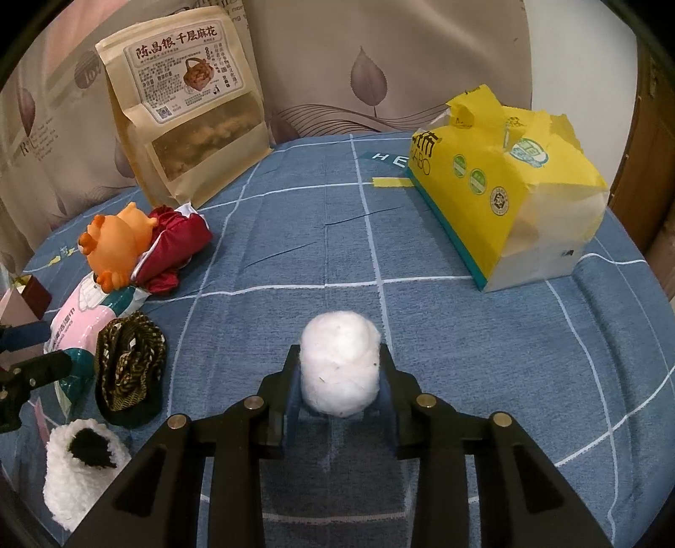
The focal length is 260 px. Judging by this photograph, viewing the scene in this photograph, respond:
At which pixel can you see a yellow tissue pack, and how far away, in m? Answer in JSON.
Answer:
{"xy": [498, 189], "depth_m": 0.111}

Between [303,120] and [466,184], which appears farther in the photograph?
[303,120]

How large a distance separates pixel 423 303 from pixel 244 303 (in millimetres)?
108

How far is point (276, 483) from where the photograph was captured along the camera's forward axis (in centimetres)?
8.7

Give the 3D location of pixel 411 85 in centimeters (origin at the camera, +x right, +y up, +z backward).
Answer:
(10.8, 28.8, -28.0)

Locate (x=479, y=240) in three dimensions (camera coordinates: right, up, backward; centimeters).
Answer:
(8.5, 2.8, -13.7)

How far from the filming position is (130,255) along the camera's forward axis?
0.142 metres

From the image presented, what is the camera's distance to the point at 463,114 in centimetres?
16.2

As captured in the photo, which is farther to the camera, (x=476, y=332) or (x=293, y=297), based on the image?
(x=293, y=297)

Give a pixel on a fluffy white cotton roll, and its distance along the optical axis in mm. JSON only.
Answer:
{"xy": [340, 369], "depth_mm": 97}

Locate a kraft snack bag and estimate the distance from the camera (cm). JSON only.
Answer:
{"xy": [190, 122], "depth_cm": 20.0}

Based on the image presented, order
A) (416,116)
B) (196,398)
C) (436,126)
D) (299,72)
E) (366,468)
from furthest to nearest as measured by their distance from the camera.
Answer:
(416,116), (299,72), (436,126), (196,398), (366,468)

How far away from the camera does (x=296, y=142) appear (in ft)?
1.082

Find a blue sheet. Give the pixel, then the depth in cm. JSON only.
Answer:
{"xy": [321, 261], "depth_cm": 17.2}

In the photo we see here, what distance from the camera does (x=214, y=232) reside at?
0.211 metres

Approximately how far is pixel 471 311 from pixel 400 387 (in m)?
0.076

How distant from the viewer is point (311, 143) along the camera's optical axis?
1.045ft

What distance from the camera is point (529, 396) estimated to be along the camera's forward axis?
3.83 inches

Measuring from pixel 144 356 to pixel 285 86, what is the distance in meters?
0.366

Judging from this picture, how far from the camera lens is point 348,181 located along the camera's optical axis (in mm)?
238

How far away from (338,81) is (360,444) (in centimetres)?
40.4
